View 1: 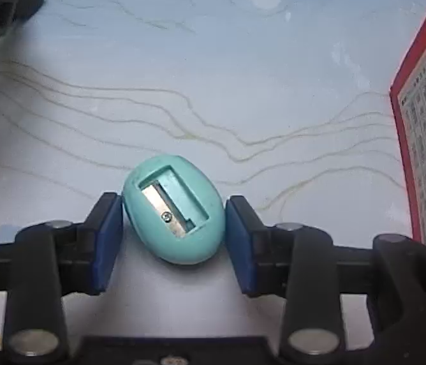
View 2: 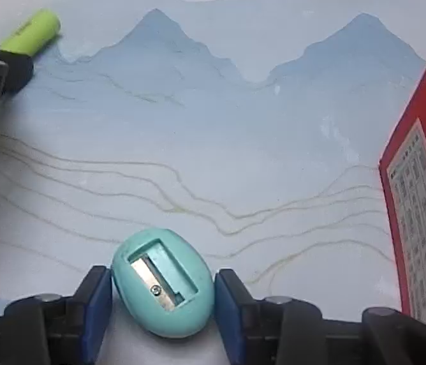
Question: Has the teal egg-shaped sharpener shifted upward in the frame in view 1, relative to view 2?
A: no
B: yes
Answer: B

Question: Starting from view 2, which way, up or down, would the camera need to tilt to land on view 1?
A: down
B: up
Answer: A

